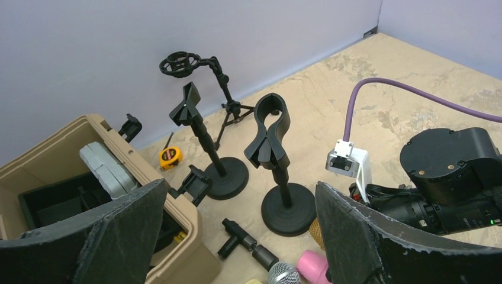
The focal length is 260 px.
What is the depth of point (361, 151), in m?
0.315
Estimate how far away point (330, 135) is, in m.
0.602
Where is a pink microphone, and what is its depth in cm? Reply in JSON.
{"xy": [312, 262], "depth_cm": 38.9}
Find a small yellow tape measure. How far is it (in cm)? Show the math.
Location: (170, 155)
Edges: (159, 155), (178, 147)
Size in pixels = sqrt((178 - 159)**2 + (155 - 147)**2) = 21 px
Actual size ~ 5.2 cm
Depth = focal length * actual size / size in pixels = 260 * 5.2 / 21 = 64.4 cm
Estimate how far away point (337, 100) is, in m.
0.675
